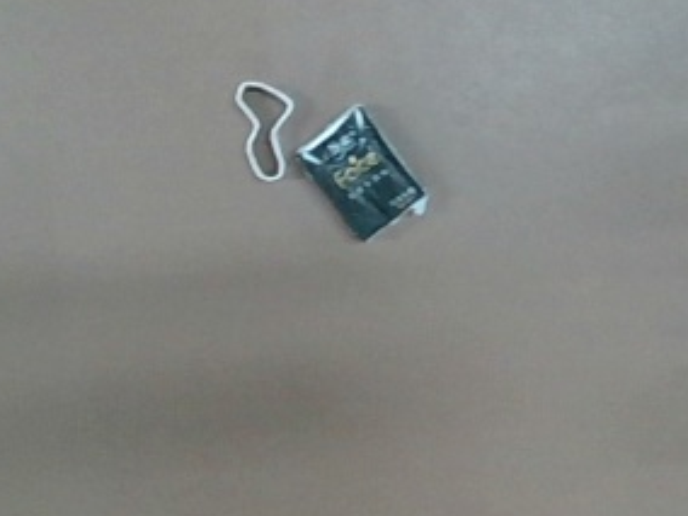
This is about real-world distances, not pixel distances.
The segment joining pixel (102, 432) and pixel (684, 39) has a length of 0.476 m.
Measured in 3D, the distance from pixel (640, 444) to pixel (238, 107) is 0.356 m.
From the viewpoint of this photo, pixel (274, 44) is 0.618 m away.
